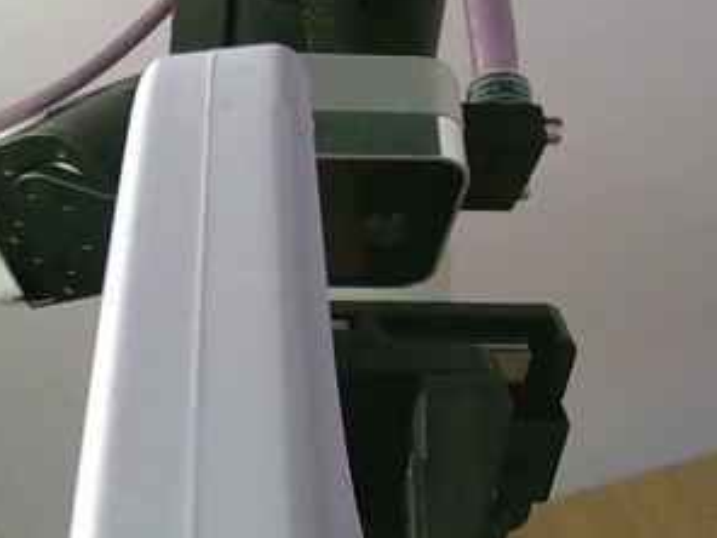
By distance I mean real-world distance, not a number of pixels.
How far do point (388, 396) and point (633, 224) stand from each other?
642 millimetres

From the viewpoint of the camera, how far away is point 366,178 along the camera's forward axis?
0.163 meters

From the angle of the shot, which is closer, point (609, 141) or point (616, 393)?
point (609, 141)

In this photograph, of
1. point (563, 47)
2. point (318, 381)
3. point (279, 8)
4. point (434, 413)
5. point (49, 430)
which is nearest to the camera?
point (318, 381)

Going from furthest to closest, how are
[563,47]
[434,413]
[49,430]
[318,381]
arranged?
[49,430], [563,47], [434,413], [318,381]

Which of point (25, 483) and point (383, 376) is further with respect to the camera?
point (25, 483)

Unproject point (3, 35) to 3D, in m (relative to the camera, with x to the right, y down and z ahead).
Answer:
(-0.263, -0.173, 0.690)

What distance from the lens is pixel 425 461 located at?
0.596ft

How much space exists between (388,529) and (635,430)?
72.5 cm

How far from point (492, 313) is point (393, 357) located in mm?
33

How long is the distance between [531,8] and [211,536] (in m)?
0.716

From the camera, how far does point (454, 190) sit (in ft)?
0.551

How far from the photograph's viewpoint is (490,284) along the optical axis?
80.0cm

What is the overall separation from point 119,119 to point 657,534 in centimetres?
59.5

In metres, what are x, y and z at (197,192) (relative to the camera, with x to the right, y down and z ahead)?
(-0.014, -0.006, 0.080)

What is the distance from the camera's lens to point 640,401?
850 mm

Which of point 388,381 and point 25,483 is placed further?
point 25,483

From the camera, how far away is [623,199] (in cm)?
78.6

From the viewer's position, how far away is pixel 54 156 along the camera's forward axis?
28.9 cm

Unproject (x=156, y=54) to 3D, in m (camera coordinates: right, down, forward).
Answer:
(-0.147, -0.155, 0.687)

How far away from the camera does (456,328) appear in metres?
0.218

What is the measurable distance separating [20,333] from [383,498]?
67.0 centimetres

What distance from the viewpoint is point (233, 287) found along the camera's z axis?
71 millimetres
